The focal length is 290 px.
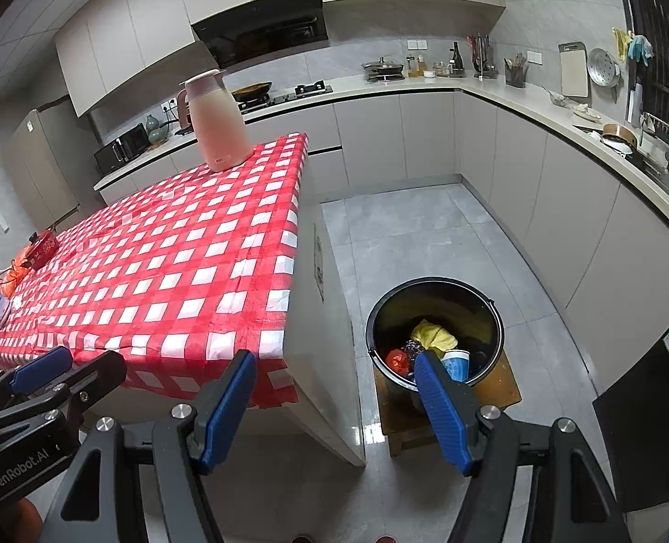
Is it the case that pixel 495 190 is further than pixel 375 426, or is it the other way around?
pixel 495 190

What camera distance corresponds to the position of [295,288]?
1.158ft

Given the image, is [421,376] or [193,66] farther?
[193,66]

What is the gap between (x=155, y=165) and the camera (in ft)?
5.773

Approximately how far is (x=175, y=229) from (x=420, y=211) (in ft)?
5.506

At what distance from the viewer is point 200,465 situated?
0.198 feet

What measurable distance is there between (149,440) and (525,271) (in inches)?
66.28

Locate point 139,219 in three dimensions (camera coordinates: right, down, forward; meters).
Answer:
(-0.492, -0.136, 0.589)

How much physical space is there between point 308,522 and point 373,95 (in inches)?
89.34

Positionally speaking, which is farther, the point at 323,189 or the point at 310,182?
the point at 323,189

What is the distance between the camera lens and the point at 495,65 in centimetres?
160.7

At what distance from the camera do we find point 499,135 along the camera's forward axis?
125.4cm

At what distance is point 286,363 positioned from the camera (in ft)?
0.875

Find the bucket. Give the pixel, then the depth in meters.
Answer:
(489, 308), 0.463 meters

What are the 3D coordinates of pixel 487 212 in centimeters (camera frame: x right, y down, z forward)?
(105.2, -41.5, 173.5)

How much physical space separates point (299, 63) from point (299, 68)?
0.152ft

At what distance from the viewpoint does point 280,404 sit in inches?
11.73

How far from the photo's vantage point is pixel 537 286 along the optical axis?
123.3cm
